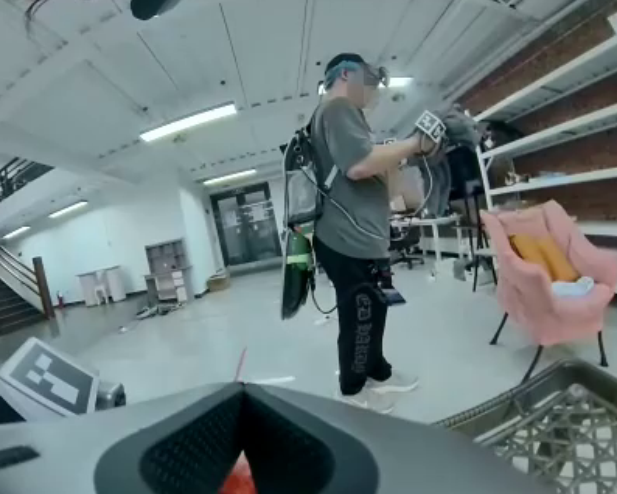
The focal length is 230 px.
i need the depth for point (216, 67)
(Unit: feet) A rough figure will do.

6 feet

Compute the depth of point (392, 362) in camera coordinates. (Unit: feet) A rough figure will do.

4 feet

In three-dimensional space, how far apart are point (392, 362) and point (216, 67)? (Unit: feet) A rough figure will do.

9 feet

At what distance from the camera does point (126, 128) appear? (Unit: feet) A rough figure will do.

7 feet

